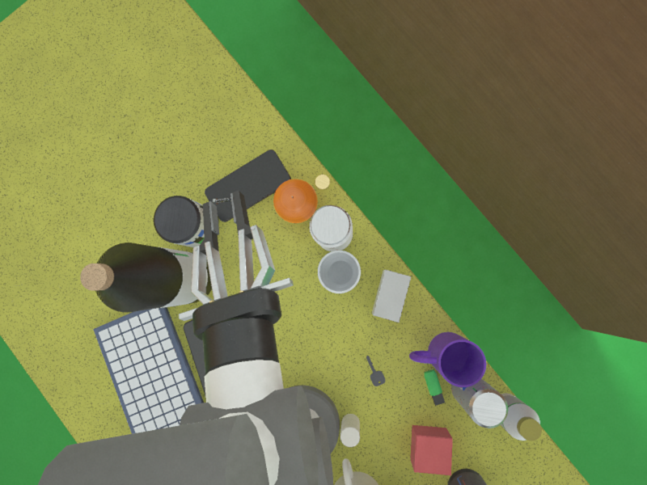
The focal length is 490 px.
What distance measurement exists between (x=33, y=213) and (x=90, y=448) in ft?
2.402

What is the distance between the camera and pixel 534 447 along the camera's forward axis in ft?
2.576

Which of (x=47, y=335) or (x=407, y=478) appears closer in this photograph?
(x=407, y=478)

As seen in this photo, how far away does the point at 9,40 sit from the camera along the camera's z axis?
90.2 cm

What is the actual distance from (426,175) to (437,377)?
0.775 metres

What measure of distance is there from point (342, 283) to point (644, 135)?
18.74 inches

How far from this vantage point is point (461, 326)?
4.580ft

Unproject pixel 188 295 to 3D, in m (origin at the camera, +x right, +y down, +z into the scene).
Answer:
(-0.204, 0.080, 0.734)

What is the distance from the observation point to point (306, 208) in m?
0.780

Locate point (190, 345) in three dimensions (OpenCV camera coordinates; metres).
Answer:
(-0.226, 0.175, 0.827)

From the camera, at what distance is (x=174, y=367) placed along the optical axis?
817mm

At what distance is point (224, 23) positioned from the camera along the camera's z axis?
1.514 m

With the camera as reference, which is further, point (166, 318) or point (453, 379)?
point (166, 318)

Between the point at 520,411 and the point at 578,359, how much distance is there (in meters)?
0.792

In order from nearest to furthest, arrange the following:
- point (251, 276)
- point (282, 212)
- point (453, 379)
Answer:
point (251, 276) → point (453, 379) → point (282, 212)

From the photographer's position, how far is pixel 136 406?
0.817 meters

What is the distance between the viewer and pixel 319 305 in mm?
826

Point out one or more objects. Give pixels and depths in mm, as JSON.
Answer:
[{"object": "bottle", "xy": [142, 277], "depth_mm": 587}, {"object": "mug", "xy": [454, 359], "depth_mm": 800}, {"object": "cylinder", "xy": [350, 430], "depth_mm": 734}, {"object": "key", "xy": [375, 374], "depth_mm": 808}]
